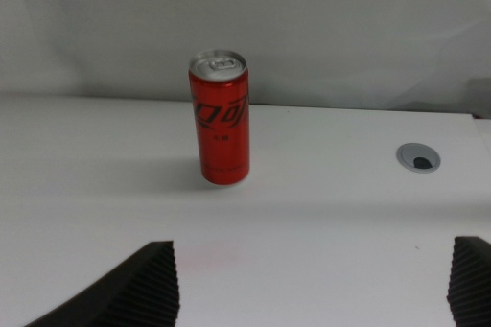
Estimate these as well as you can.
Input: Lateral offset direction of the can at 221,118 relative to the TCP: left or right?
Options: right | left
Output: left
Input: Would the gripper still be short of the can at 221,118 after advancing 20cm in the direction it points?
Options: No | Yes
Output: Yes
